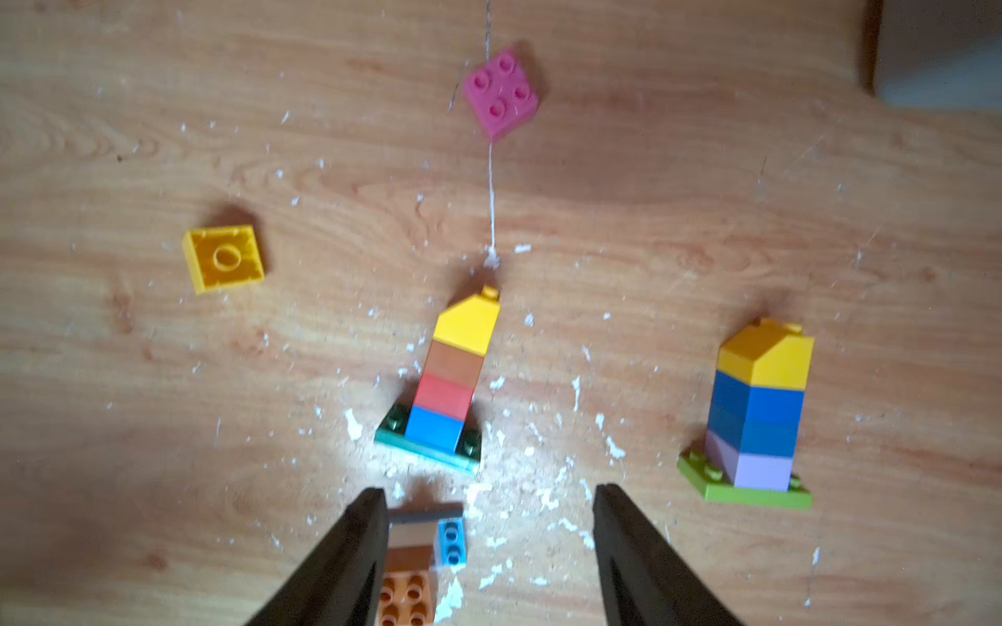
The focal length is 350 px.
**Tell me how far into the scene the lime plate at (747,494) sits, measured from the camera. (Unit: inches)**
It's roughly 8.2 inches from the lens.

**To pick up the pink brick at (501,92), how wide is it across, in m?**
Maybe 0.034 meters.

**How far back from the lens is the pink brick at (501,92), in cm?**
The depth is 19.5 centimeters.

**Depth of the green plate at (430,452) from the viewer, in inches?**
Close to 8.1 inches.

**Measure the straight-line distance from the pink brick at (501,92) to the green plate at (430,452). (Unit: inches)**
I'd say 7.7 inches.

